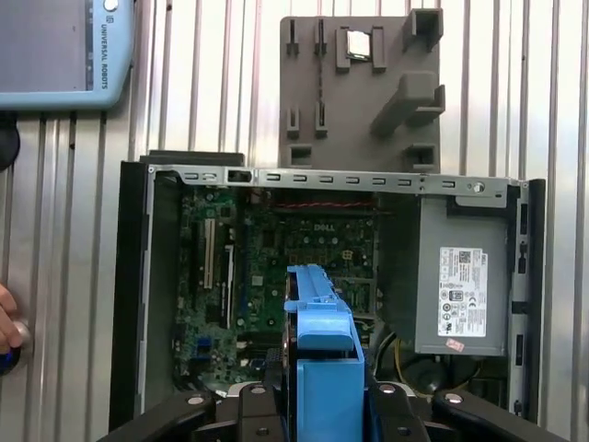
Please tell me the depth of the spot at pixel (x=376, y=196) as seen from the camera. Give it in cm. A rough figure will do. 33 cm.
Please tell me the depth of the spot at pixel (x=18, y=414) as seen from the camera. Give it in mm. 473 mm.
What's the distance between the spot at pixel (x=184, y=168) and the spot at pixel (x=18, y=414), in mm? 433 mm.
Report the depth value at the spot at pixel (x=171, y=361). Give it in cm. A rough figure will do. 43 cm.
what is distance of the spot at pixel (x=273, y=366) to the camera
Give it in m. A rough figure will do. 0.14 m.
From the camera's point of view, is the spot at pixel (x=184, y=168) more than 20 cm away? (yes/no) Yes.
